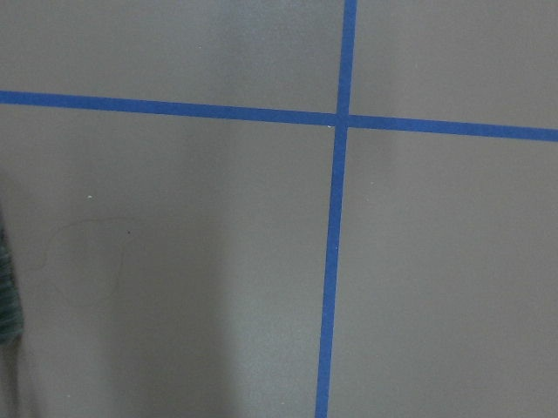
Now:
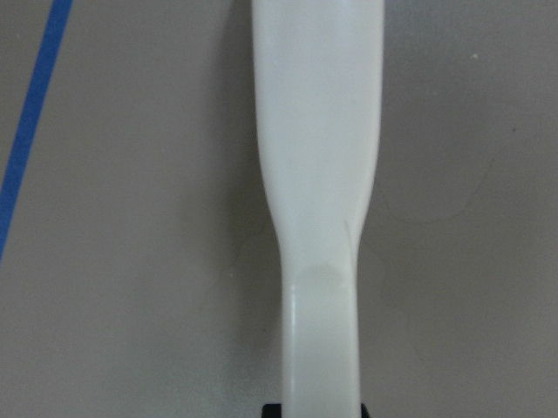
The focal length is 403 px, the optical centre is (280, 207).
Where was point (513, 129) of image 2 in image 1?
[128, 231]
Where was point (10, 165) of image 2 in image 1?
out of view
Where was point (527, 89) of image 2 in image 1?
[127, 205]
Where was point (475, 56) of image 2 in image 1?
[88, 195]
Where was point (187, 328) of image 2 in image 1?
out of view
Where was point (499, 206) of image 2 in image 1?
[136, 280]
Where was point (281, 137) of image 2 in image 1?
out of view
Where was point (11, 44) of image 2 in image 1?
out of view
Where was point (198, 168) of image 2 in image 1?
out of view
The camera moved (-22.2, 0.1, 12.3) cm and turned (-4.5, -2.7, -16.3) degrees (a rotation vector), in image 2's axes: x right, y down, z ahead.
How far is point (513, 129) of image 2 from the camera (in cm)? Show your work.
Match in image 1: (128, 231)
Lens distortion: small
Corrected for the turn = (128, 231) rotated by (4.5, 2.7, 16.3) degrees = (153, 159)
Disparity in x = 153 − 513 = -360 px
Pixels from centre = 153 − 280 = -127 px
Depth = (focal length × move right − pixels from centre × move ahead) / disparity = (403 × (-22.2) − (-127) × 12.3) / (-360) = (-8946.6 − (-1562.1)) / (-360) = -7384.5 / (-360) = 20.5 cm
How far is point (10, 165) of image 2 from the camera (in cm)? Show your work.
Match in image 1: out of view, so can't triangulate
Depth by eye ≈ 21.6 cm
